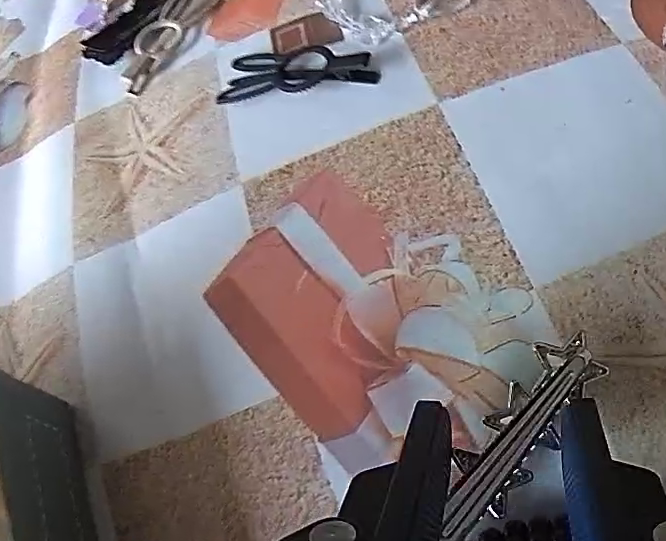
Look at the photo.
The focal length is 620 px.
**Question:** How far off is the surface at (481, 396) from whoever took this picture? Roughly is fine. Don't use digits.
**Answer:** Fourteen centimetres

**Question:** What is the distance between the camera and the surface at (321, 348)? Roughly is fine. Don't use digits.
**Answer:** Fifteen centimetres

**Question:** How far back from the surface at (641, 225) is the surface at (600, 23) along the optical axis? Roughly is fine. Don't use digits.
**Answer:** Three centimetres

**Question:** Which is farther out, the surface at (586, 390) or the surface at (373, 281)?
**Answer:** The surface at (373, 281)

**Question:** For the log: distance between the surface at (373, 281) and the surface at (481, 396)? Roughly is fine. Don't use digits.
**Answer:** Four centimetres

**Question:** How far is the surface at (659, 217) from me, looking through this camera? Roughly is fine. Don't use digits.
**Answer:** Fourteen centimetres

